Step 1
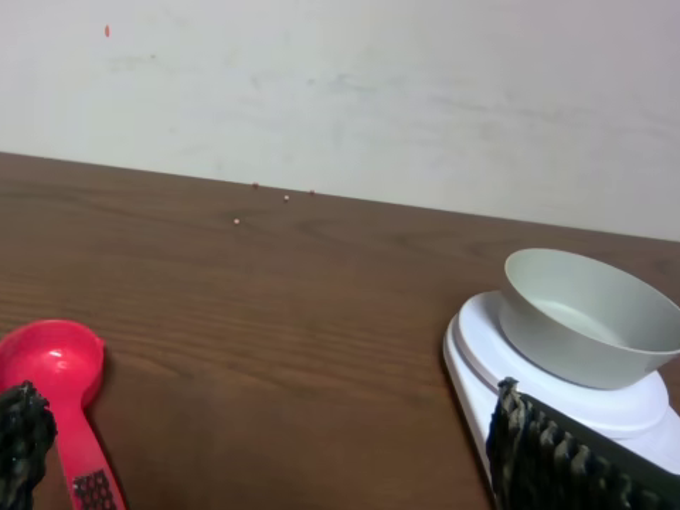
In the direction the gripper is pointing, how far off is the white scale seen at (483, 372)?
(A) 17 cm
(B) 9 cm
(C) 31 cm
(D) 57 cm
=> A
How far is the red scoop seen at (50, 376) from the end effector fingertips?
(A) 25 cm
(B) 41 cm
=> A
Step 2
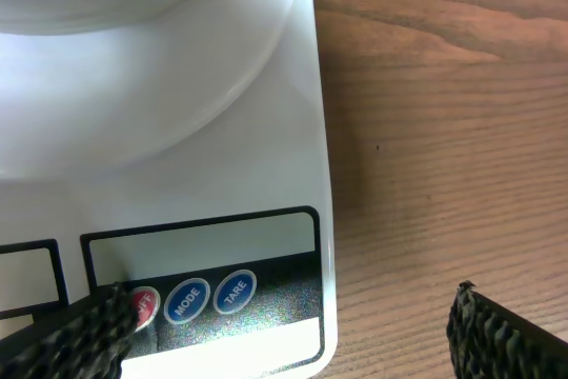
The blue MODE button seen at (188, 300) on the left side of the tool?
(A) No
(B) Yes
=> B
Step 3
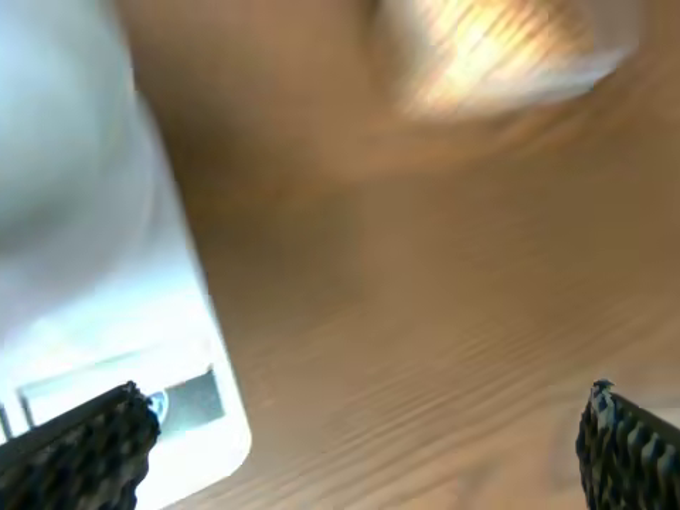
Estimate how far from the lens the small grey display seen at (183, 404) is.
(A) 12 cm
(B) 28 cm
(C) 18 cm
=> C
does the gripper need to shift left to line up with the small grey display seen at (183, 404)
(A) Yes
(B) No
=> A
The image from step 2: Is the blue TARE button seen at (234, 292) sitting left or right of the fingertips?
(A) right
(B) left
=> B
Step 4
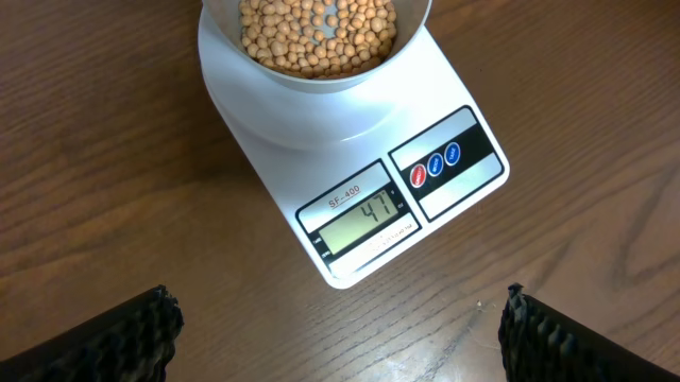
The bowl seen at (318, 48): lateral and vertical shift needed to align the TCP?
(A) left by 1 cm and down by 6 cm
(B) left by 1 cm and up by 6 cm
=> B
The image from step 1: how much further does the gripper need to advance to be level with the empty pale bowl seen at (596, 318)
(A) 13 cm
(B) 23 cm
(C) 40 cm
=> B
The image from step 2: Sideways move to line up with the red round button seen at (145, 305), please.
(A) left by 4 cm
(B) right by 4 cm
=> A
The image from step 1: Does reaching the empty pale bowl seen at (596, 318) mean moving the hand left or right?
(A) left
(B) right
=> B
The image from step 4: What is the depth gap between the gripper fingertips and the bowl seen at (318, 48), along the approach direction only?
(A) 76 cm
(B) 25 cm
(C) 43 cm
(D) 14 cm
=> D
